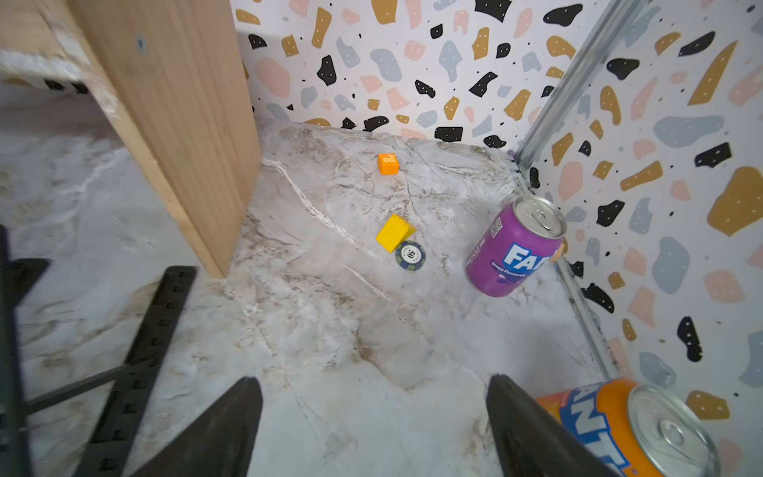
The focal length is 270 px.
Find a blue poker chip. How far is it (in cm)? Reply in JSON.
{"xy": [409, 252], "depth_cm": 35.4}
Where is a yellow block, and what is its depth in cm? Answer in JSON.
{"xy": [396, 232], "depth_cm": 35.4}
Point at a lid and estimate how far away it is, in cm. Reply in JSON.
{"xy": [536, 212], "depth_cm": 26.9}
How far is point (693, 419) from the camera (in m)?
0.176
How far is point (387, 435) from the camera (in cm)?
24.4
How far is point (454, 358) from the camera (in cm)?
29.1
